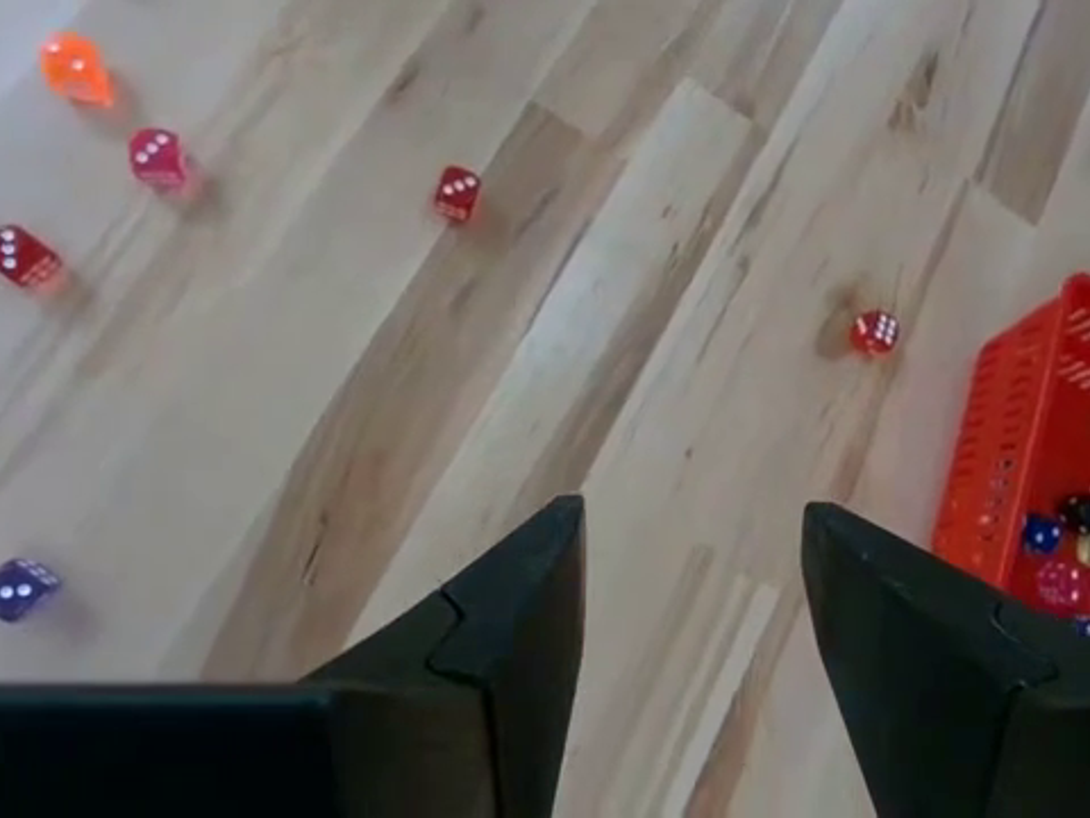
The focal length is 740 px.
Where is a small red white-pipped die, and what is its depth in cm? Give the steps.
Position in the image: (160, 160)
Edges: (163, 130), (163, 192)
Size in the image = 192 − 130 = 62 px
Actual size ≈ 2.0 cm
Depth = focal length × actual size ÷ size in the image = 740 × 2.0 ÷ 62 = 23.9 cm
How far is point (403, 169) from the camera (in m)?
0.26
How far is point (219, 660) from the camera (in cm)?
22.8
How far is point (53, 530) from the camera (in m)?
0.22
